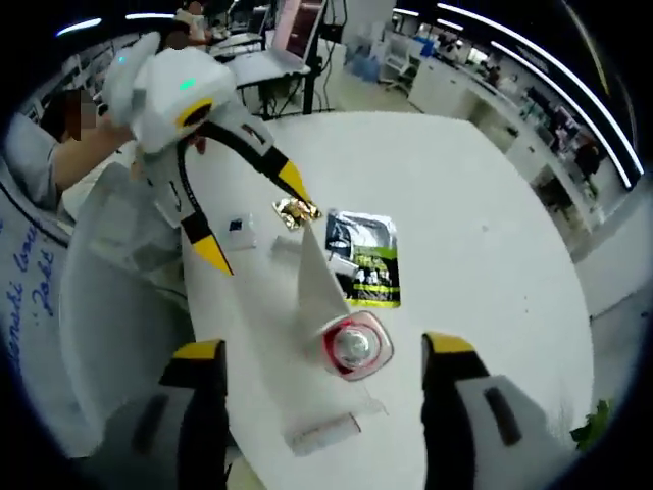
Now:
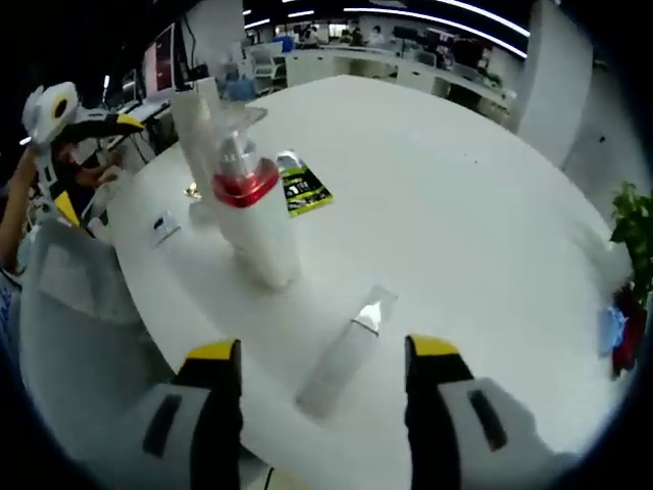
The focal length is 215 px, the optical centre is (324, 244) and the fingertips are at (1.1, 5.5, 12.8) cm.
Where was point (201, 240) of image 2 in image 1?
[273, 277]
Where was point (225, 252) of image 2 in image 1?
[289, 303]
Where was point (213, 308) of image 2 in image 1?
[261, 350]
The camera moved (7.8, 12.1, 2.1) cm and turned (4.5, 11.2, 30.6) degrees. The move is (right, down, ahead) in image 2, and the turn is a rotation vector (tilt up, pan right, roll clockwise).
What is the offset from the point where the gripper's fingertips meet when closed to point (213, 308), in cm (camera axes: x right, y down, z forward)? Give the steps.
In image 1: (261, 350)
Lens distortion: too large to triangulate
Depth ≈ 19.7 cm
Right of the camera ≈ -11.6 cm
Down from the camera ≈ 6.8 cm
From the fingertips = (right, down, depth) - fingertips = (-11.6, 6.8, 19.7) - (1.1, 5.5, 12.8) = (-12.7, 1.3, 6.9) cm
Would closing now pinch that exact spot? no
